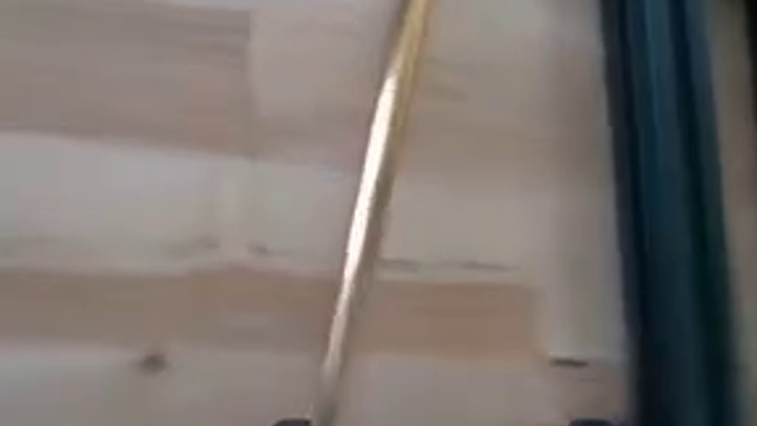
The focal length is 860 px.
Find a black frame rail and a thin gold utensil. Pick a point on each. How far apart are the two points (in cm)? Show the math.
Black frame rail: pixel (671, 148), depth ≈ 23.5 cm
Thin gold utensil: pixel (379, 177), depth ≈ 21.7 cm
Offset in the image plane ≈ 8.1 cm
Depth offset = 23.5 - 21.7 = 1.8 cm
Distance = √(offset in the image plane² + depth offset²) = √(8.1² + 1.8²) = 8.3 cm
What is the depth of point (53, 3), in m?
0.20
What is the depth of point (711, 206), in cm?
23.7
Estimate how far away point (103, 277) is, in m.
0.19
